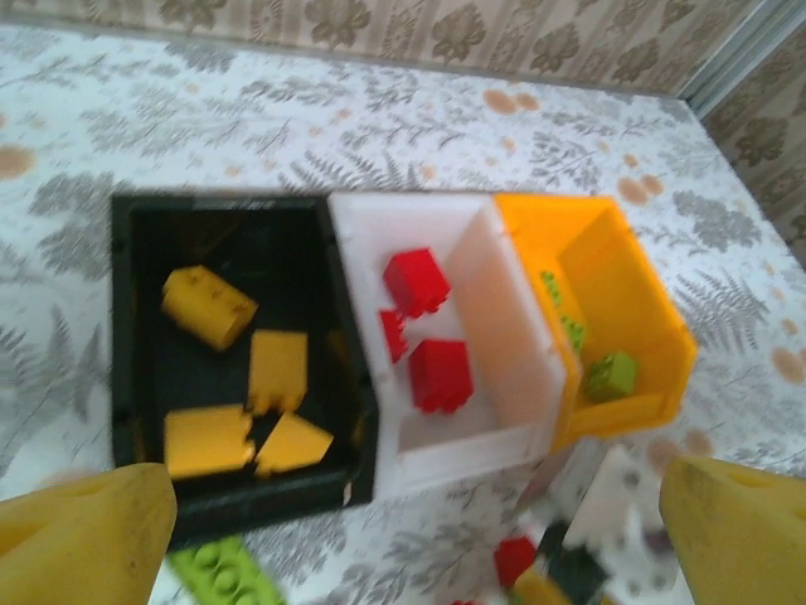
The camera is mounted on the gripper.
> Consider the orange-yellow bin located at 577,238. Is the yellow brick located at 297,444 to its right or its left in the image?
Left
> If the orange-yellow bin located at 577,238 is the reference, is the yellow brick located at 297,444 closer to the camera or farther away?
Closer
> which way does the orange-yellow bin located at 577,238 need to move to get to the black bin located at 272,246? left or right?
Left
